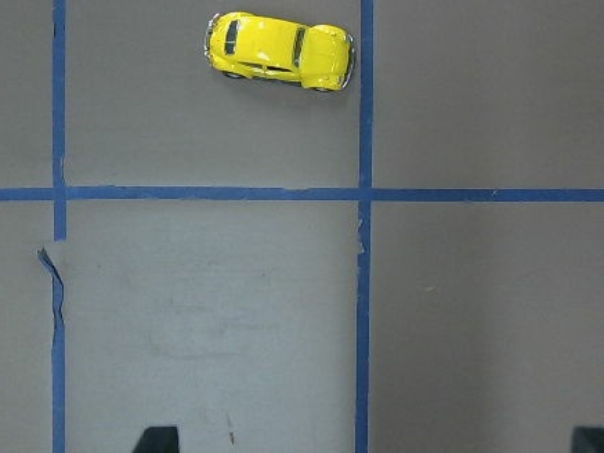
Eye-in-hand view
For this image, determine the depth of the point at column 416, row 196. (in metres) 0.499
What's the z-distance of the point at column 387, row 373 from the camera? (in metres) 0.507
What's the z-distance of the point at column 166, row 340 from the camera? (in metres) 0.513
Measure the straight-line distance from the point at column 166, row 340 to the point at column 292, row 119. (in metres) 0.201
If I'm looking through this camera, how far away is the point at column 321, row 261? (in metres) 0.505
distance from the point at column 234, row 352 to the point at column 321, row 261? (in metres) 0.100
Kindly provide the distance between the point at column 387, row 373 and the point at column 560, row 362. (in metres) 0.136
